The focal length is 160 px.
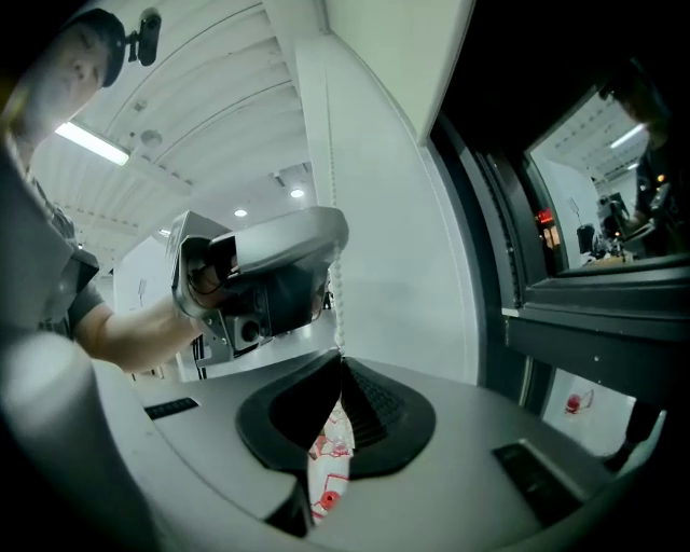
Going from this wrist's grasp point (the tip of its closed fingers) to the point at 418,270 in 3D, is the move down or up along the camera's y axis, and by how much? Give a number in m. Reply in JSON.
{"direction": "up", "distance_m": 0.059}

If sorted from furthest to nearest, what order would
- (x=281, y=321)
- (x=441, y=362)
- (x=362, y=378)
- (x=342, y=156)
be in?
(x=342, y=156)
(x=441, y=362)
(x=281, y=321)
(x=362, y=378)

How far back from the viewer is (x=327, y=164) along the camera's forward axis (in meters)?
0.286

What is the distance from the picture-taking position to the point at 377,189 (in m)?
0.272

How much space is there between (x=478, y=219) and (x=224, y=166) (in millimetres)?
2352

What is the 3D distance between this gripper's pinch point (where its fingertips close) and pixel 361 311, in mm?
156

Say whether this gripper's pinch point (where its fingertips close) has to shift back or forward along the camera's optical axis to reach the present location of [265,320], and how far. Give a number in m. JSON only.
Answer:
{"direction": "forward", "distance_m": 0.027}

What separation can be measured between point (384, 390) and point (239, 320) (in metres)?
0.122

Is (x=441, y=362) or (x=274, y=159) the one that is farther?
(x=274, y=159)

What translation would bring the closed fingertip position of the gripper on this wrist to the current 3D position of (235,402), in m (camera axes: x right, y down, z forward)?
(-0.034, -0.004, -0.061)

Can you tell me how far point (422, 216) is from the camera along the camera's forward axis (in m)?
0.258

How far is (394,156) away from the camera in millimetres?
272

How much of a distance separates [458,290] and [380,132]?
35.6 centimetres

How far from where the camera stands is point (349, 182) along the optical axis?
0.920 feet

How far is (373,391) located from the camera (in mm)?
70

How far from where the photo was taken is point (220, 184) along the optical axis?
5.119 feet

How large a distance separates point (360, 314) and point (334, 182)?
24.2cm

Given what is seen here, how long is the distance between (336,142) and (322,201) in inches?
5.71

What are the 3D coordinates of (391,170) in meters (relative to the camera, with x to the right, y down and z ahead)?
(0.094, -0.195, 0.271)

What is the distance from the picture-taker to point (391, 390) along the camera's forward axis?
0.061 m

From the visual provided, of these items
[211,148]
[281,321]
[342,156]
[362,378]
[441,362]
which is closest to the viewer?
[362,378]

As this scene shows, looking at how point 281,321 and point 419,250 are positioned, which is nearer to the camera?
point 281,321

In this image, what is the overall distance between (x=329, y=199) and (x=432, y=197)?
18.9 centimetres

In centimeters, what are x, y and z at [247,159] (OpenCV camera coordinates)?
(-106.7, -129.7, 145.8)

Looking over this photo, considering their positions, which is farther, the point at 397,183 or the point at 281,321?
the point at 397,183

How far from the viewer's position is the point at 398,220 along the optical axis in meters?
0.262

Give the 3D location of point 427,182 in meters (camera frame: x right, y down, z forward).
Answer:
(0.159, -0.170, 0.260)
